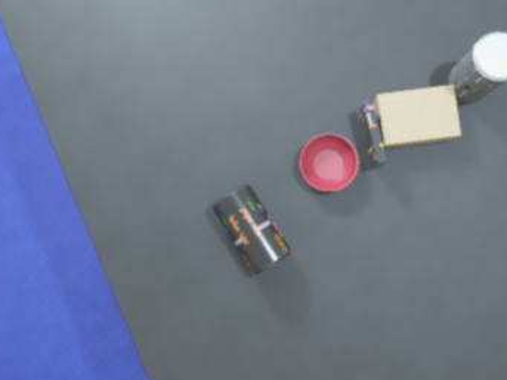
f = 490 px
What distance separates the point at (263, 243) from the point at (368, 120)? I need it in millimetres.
234 mm
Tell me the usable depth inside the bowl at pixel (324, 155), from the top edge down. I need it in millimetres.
27 mm
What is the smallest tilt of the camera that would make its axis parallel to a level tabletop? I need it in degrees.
83°
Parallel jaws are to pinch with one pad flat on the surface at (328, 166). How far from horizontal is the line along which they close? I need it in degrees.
90°
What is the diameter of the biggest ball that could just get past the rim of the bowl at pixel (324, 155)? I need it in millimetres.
83 mm
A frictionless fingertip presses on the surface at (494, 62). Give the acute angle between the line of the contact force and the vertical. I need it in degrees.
0°
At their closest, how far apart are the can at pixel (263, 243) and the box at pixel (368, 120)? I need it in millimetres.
173 mm
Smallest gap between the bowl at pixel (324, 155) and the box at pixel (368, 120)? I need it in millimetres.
23 mm
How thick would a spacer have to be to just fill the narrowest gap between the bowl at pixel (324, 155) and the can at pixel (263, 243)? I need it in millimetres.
75 mm
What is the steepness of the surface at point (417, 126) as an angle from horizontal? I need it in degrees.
0°
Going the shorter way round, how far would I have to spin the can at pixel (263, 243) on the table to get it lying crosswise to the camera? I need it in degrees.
58°
